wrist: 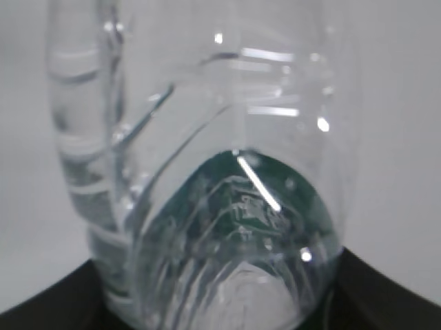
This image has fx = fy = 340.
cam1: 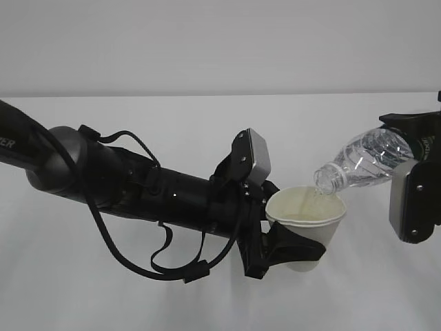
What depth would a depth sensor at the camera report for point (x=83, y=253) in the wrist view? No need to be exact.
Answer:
Around 13 inches.
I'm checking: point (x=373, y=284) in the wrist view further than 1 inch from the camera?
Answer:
Yes.
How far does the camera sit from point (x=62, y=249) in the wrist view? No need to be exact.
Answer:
Around 12 inches.
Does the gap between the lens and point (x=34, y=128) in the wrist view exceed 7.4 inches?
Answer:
Yes.
